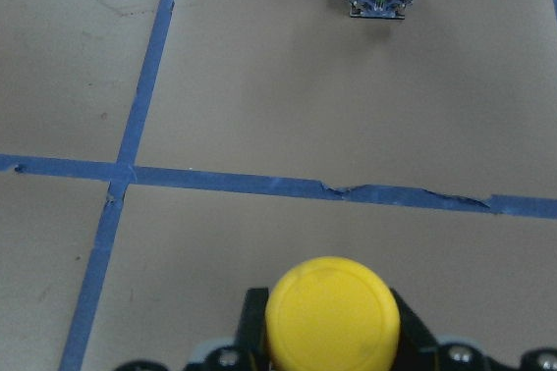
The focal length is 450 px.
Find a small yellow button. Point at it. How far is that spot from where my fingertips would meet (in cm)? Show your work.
Where the fingertips would meet: pixel (323, 319), depth: about 16.0 cm
Small yellow button: pixel (331, 313), depth: about 12.9 cm
Ahead = object depth - fingertip depth = 12.9 - 16.0 = -3.1 cm
Right of the fingertips: about 0.0 cm
Down from the fingertips: about -1.3 cm
Distance = sqrt(ahead^2 + right^2 + down^2) = sqrt((-3.1)^2 + 0.0^2 + (-1.3)^2) = 3.4 cm
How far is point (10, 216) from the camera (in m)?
0.235
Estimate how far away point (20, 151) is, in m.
0.249
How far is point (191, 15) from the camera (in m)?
0.280
